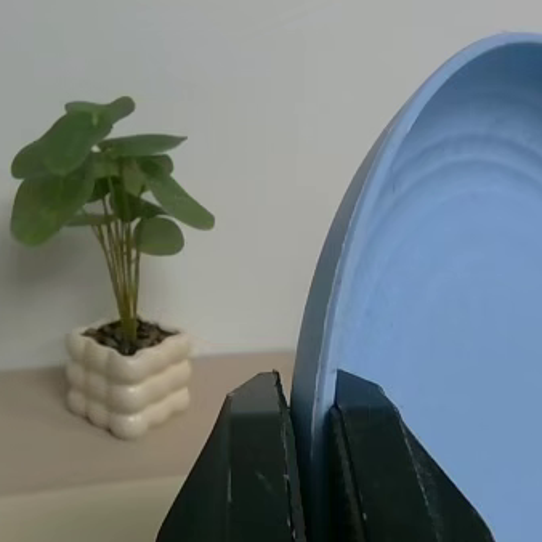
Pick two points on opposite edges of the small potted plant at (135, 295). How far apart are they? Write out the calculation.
Real span ≈ 26.9 cm
Opposite edges: (73, 103), (173, 413)
Span in the image = √((173 - 73)² + (413 - 103)²) = 326 px
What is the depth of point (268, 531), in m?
0.064
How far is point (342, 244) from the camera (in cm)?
9.0
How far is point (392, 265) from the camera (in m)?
0.131
